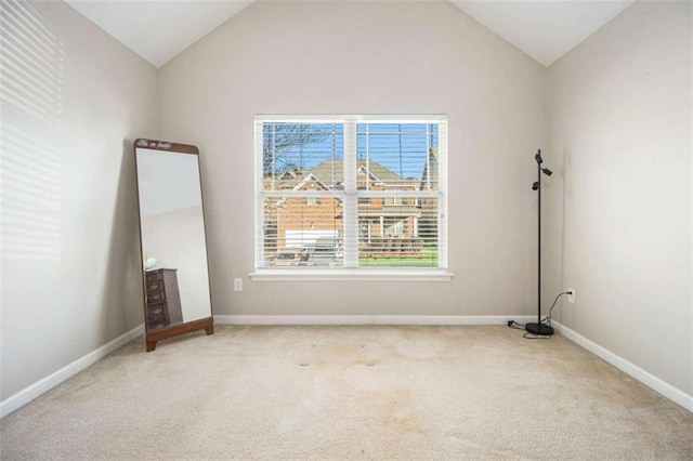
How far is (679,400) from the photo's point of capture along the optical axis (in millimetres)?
1827

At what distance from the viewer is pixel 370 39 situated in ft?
10.1

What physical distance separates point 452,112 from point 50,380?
11.4 feet

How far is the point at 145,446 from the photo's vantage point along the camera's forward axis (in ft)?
4.86

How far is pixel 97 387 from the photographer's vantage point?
6.58ft

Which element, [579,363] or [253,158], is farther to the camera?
[253,158]

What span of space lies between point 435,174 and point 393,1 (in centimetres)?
157

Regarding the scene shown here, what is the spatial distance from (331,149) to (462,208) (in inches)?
51.4

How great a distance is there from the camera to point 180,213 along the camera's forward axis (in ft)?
9.34

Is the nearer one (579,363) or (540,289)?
(579,363)

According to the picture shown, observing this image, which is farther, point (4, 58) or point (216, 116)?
point (216, 116)

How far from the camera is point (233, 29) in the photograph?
308 centimetres

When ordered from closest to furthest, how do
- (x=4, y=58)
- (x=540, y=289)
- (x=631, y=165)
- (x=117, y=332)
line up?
(x=4, y=58), (x=631, y=165), (x=117, y=332), (x=540, y=289)

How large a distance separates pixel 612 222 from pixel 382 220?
171 centimetres

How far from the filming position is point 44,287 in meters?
2.00

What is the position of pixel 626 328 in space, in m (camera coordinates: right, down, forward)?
(1.79, 0.63, 2.21)

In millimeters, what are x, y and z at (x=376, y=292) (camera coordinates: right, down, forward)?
(273, 570, 3160)

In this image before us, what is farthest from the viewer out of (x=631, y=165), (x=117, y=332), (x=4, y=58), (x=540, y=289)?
(x=540, y=289)

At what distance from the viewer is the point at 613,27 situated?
7.64 ft

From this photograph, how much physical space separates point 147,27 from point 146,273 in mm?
1881

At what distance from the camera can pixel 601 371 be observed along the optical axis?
2193mm

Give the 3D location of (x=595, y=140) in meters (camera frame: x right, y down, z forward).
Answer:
(1.79, -0.65, 2.49)

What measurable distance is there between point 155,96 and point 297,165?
1.38m
